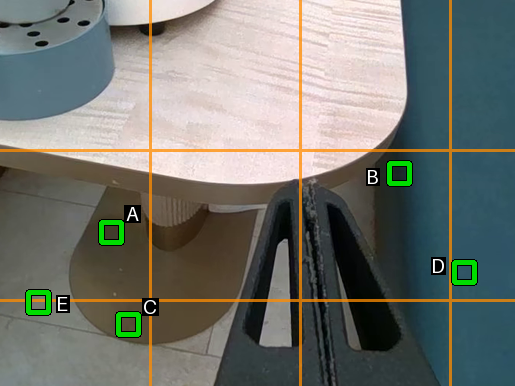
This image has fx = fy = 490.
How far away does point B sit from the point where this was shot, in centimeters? 81.9
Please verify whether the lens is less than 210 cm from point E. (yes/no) Yes
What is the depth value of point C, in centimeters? 99.4
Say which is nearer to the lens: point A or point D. point D
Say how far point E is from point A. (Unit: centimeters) 22.3
